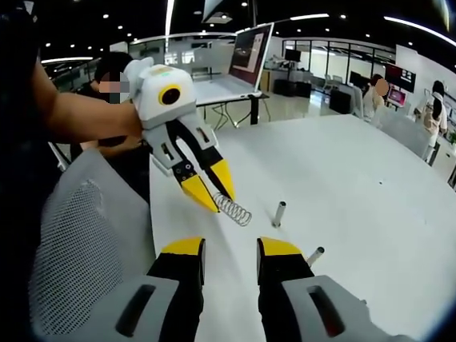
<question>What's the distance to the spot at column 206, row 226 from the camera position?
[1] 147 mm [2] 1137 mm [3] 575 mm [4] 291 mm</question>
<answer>4</answer>
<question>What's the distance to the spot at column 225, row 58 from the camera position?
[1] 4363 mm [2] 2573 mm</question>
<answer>1</answer>
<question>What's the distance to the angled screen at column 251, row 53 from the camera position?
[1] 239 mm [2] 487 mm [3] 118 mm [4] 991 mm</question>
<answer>2</answer>
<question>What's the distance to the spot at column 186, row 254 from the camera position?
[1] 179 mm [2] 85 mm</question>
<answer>2</answer>
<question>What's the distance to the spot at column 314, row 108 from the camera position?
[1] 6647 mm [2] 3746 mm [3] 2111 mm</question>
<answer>2</answer>
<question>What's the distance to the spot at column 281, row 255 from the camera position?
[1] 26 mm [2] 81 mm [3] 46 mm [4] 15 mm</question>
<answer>2</answer>
